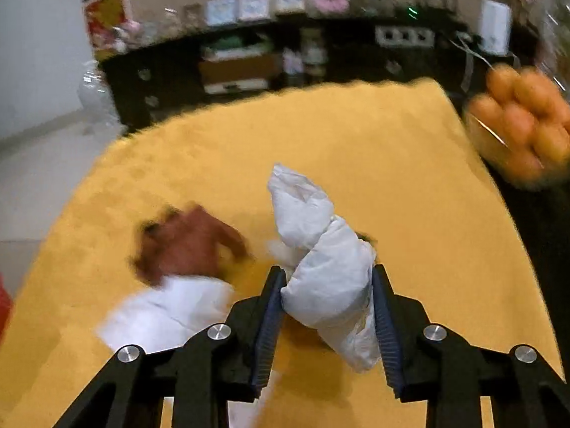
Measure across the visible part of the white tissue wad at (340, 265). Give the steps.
Physical size ≈ 3.0 cm
Endpoints: (293, 271), (374, 261)
Size in the image = √((374 - 293)² + (271 - 261)²) = 82 px
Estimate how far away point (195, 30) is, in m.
1.112
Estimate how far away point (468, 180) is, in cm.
33.7
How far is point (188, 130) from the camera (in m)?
0.467
